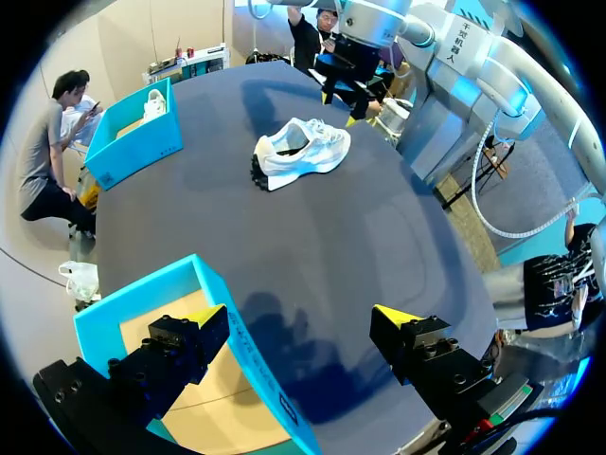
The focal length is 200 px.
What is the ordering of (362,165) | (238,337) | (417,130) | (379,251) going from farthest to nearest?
(417,130) > (362,165) > (379,251) > (238,337)

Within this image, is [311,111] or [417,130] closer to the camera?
[311,111]

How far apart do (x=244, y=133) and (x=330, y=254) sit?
0.434 metres

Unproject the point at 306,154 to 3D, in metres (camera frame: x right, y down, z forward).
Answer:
(0.011, -0.168, 0.417)

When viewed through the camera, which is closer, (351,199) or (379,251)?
(379,251)

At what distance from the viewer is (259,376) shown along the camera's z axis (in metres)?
0.211

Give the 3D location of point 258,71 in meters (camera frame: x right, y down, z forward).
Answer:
(-0.223, -0.827, 0.772)

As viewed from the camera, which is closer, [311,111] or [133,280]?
[133,280]

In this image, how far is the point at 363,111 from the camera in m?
0.330

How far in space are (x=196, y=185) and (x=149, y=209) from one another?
5.58 inches

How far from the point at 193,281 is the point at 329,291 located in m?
0.250

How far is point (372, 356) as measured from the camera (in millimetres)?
330

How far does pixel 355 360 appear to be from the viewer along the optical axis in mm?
324

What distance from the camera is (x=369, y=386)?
300 millimetres

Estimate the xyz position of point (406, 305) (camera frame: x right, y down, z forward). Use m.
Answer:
(0.237, 0.166, 0.384)

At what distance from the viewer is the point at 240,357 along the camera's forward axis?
0.632ft

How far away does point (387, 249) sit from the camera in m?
0.436

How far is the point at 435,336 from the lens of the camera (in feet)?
0.199

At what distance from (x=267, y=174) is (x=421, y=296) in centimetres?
45.7

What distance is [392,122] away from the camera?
4.945 feet

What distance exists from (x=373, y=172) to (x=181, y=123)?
66.3cm

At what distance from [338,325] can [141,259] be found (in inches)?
17.55

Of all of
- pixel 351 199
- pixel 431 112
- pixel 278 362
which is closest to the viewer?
pixel 278 362
